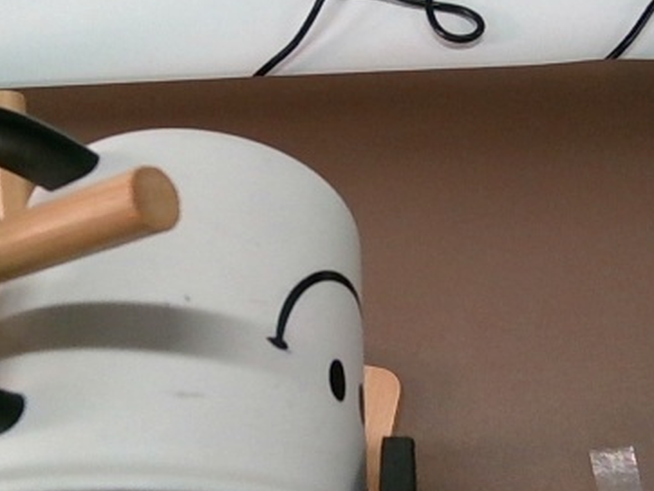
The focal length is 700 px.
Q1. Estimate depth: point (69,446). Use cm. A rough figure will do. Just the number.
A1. 12

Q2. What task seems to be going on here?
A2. It isn't clear, but the camera may be moving in close to inspect or handle an object.

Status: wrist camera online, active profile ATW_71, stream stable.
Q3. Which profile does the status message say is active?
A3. ATW_71

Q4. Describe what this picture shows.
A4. A pale, rounded object with a simple black face drawn on it, seen upside down, sits near round wooden rods and black parts against a brown surface, with black cables on a white area at the top.

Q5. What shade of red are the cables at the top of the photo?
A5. They aren't red; they're black.

